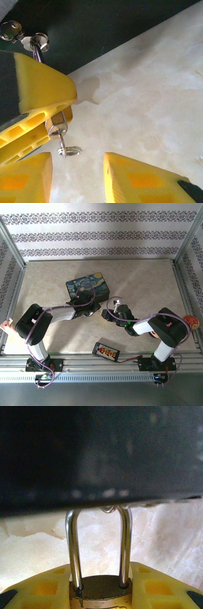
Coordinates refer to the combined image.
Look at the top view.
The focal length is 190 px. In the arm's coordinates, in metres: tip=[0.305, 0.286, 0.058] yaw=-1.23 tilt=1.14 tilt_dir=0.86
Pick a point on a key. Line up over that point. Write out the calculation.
Key: pixel (58, 128)
Where the gripper would land: (130, 166)
Offset right in the image ≈ -0.016 m
Offset up in the image ≈ 0.021 m
Image right, in the arm's axes = (cos(yaw), sin(yaw)) = (cos(-1.23), sin(-1.23)) = (0.334, -0.942)
Image up, in the arm's axes = (-sin(yaw), cos(yaw)) = (0.942, 0.334)
Move = offset right · image right + offset up · image up = -0.016 · (0.334, -0.942) + 0.021 · (0.942, 0.334) = (0.014, 0.022) m
New position = tip + move = (0.305, 0.286) + (0.014, 0.022) = (0.319, 0.308) m
Length of the move = √(0.014² + 0.022²) = 0.026 m
Lined up already (within 0.02 m)? 0.026 ≥ 0.02, so no
